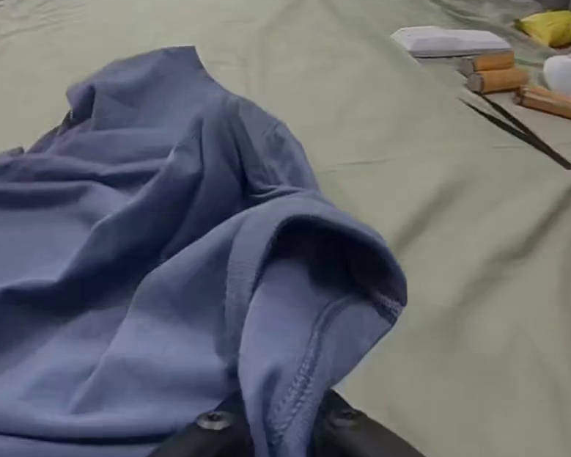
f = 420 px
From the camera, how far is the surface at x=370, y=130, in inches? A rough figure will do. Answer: 12
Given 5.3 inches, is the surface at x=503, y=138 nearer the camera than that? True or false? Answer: False.
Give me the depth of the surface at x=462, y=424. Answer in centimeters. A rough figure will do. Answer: 16
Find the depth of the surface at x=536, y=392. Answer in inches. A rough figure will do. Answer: 7
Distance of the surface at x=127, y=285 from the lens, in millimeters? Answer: 191
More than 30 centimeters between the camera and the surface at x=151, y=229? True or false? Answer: False.
